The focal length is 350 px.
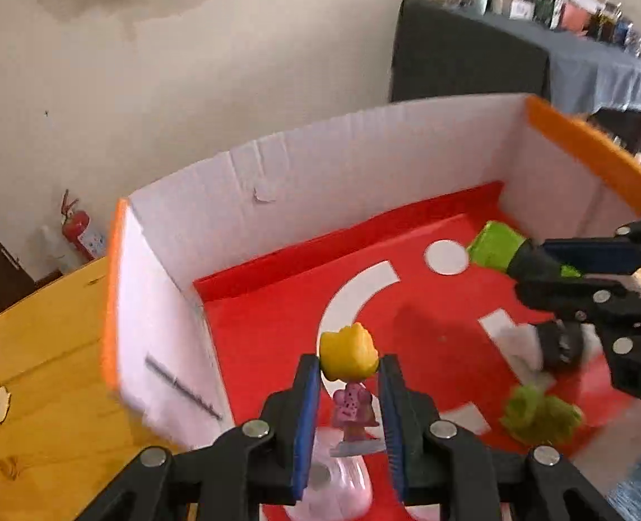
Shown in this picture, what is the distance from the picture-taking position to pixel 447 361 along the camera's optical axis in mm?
201

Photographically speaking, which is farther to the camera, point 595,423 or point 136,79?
point 136,79

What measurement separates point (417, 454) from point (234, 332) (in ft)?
0.601

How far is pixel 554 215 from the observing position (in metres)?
0.222

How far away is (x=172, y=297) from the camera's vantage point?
0.654 feet

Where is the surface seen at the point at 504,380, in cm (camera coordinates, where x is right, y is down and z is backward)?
(11.6, 7.5, -18.6)

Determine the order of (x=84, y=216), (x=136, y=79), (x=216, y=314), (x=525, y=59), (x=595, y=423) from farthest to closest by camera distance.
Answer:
(x=84, y=216), (x=136, y=79), (x=525, y=59), (x=216, y=314), (x=595, y=423)

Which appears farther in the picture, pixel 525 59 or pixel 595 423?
pixel 525 59

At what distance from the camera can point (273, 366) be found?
214 millimetres

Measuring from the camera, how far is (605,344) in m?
0.092

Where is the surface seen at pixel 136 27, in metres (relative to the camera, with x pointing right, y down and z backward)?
(-0.592, -0.734, -0.783)

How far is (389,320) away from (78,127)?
1.254 metres

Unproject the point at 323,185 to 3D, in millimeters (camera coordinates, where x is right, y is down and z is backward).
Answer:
(2, -48, -217)

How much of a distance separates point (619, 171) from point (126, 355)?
27.7 centimetres

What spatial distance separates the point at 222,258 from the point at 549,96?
34.94 inches

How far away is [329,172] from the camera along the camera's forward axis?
21.2 centimetres

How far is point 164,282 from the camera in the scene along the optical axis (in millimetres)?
196

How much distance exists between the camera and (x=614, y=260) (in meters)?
0.125

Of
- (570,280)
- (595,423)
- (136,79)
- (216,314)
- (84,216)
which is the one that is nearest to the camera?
(570,280)

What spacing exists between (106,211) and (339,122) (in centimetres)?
134.9

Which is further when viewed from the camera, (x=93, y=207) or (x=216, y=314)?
(x=93, y=207)

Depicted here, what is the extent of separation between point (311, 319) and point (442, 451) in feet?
0.556

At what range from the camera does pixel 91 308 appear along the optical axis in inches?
10.67
